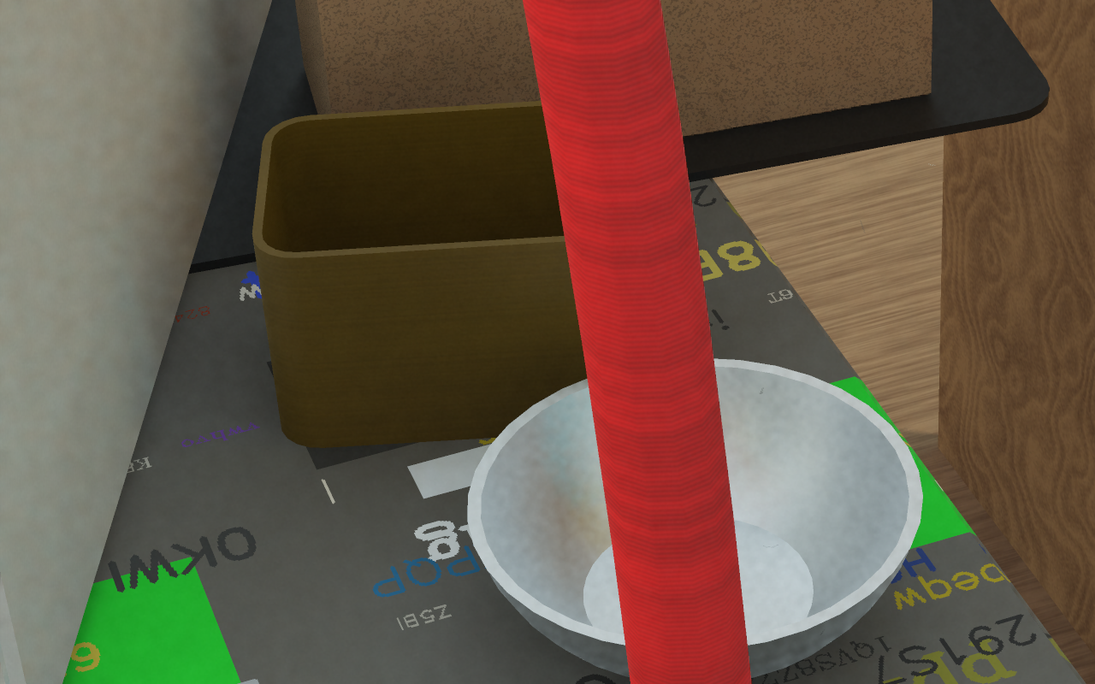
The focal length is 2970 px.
**Please tell me the depth of the bowl located at column 790, row 507 as seen from the camera. (in centimeters) Use a full sentence.**
The bowl located at column 790, row 507 sits 68.8 centimeters from the camera.

**Between the bin located at column 417, row 304 and the spot at column 898, row 421, which is further from where the shot was taken? Use a full sentence.**
For the spot at column 898, row 421 versus the bin located at column 417, row 304, the deeper object is the spot at column 898, row 421.

**What's the camera's distance to the spot at column 354, row 10 (centimeters)? Use a full sentence.**
The spot at column 354, row 10 appears at a camera distance of 78.0 centimeters.

**Between the bowl located at column 790, row 507 and the bin located at column 417, row 304, how far is it (centimeters)? Use a full sentence.**
The real-world distance between the bin located at column 417, row 304 and the bowl located at column 790, row 507 is approximately 10.0 centimeters.

